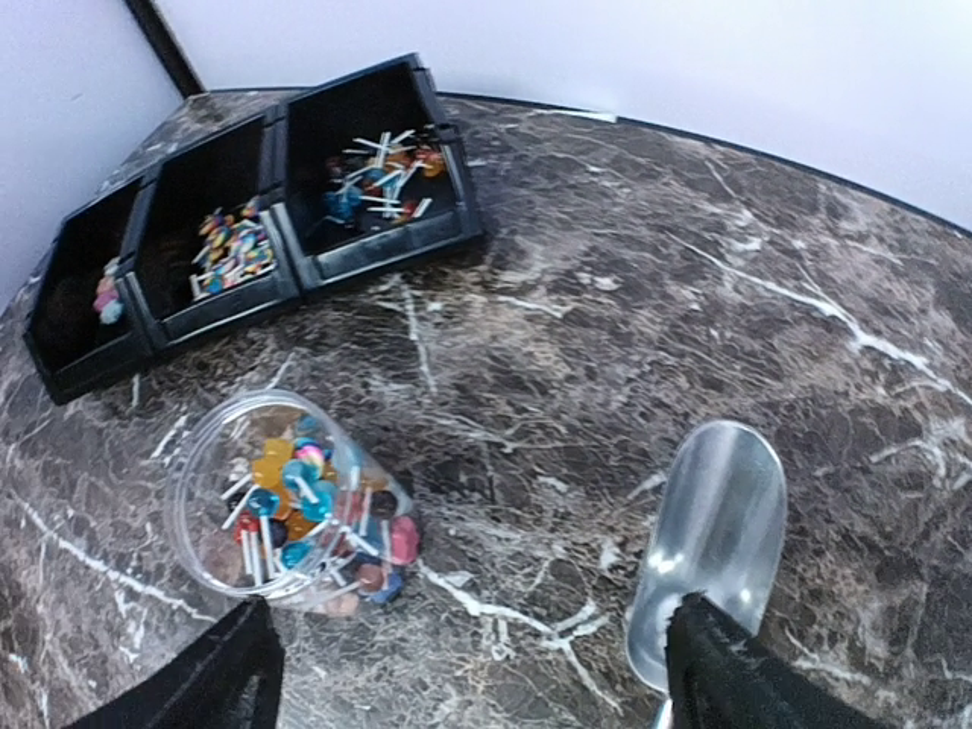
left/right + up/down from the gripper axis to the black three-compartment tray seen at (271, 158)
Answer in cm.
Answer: Move the gripper 13.9 centimeters left and 7.7 centimeters up.
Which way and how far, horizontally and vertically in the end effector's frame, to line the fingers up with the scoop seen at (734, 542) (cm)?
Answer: The in-plane displacement from the gripper axis to the scoop seen at (734, 542) amounts to 9.9 centimeters right and 4.9 centimeters down.
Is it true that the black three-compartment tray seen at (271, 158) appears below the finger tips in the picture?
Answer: No.
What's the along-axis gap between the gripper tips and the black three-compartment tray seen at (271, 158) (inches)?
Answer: About 11.3 inches, forward only.
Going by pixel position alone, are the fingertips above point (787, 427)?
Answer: No.
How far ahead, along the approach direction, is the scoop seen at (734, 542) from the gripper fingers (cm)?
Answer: Approx. 6.6 centimeters.
